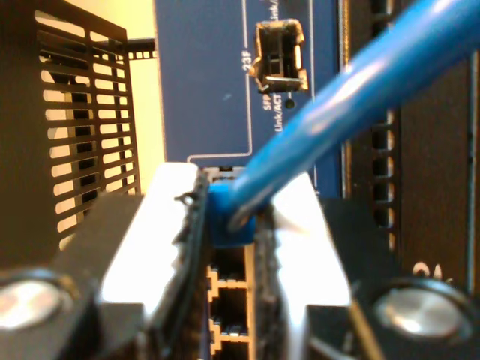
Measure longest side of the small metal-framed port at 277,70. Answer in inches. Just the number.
0.6
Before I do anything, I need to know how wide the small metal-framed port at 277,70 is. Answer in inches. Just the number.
0.4
